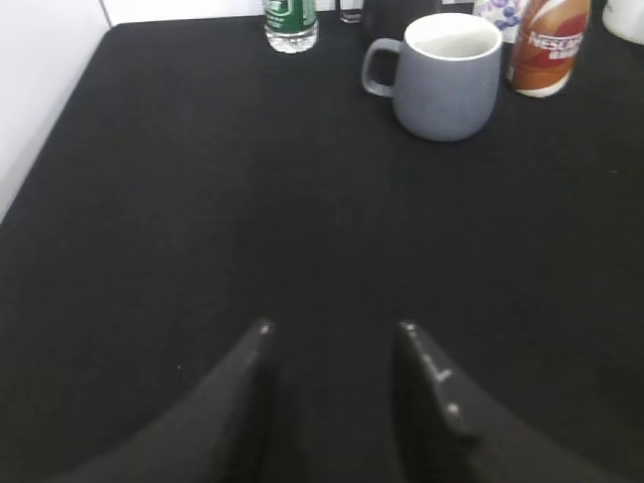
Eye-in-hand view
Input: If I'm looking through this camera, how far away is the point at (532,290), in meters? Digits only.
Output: 0.333
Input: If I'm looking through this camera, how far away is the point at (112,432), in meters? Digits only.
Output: 0.280
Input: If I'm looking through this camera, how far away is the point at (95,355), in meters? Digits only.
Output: 0.312
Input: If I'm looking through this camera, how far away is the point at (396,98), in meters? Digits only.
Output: 0.450
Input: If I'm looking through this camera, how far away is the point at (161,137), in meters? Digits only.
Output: 0.460
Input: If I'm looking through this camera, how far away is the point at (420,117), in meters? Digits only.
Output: 0.429
